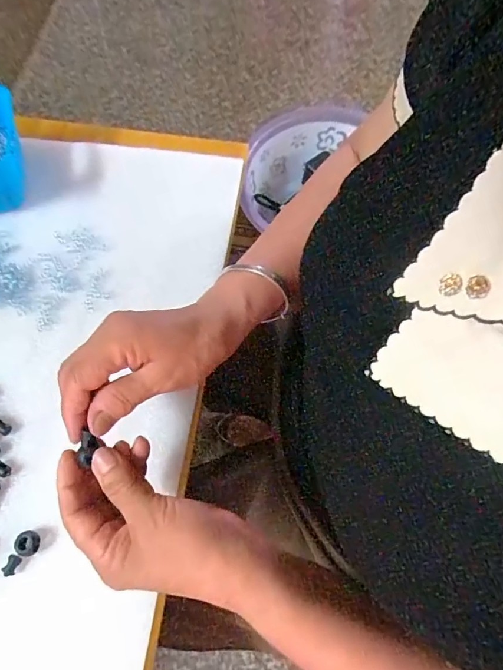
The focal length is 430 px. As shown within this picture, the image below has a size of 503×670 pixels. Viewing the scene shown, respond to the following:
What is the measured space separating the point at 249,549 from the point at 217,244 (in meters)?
0.29

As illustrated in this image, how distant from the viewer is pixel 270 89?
1.22m

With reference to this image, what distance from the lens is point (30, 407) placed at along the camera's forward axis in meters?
0.34

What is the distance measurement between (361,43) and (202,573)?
57.25 inches

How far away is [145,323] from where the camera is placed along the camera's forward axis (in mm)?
271

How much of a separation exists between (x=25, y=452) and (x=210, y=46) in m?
1.23

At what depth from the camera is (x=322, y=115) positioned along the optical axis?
0.81 meters

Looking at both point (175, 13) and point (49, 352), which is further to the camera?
point (175, 13)

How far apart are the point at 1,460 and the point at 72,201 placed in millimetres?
266

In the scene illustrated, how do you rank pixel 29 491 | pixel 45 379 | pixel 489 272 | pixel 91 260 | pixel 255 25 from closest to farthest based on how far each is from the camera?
pixel 489 272 < pixel 29 491 < pixel 45 379 < pixel 91 260 < pixel 255 25

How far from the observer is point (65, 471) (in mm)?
251

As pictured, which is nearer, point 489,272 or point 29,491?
point 489,272

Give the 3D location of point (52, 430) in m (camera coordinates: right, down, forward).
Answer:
(-0.170, 0.081, 0.338)

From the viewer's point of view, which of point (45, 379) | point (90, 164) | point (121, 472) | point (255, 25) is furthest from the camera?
point (255, 25)

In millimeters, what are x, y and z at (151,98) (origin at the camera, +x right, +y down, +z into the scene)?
(-276, -621, 1167)

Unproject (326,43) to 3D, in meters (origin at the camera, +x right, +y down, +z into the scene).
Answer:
(0.191, -0.791, 1.276)

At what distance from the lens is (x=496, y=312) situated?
0.572 ft

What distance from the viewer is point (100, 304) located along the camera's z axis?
38.7cm

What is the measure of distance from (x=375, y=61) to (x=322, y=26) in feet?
0.58

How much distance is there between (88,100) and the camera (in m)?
1.12

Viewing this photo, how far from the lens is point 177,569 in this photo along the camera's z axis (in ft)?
0.73

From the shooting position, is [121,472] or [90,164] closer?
[121,472]

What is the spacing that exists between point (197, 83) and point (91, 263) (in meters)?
0.99
